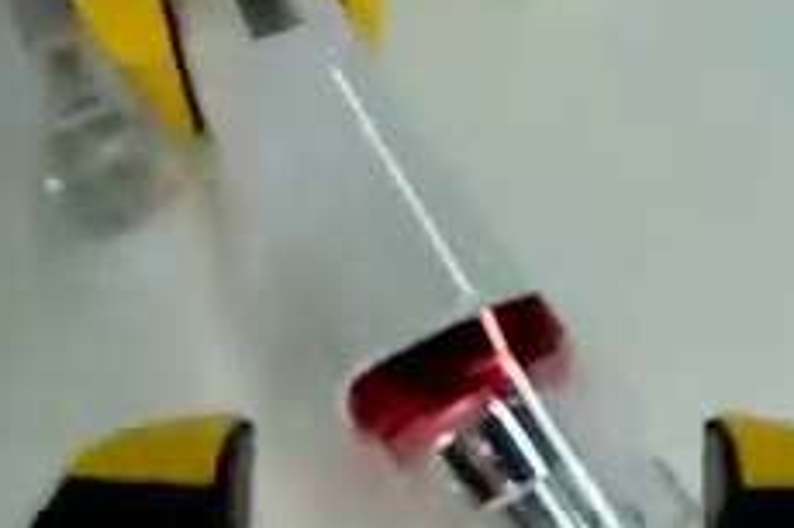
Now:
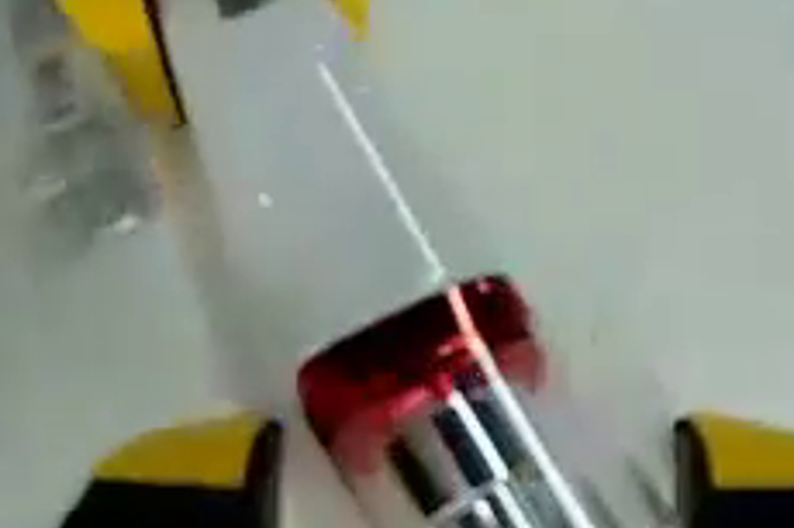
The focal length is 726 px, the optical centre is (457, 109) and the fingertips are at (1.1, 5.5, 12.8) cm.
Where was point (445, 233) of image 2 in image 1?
[472, 253]
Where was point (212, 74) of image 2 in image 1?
[237, 92]
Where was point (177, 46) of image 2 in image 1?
[200, 62]
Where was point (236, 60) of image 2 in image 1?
[264, 79]
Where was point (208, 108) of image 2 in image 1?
[231, 123]
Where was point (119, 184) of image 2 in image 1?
[126, 183]
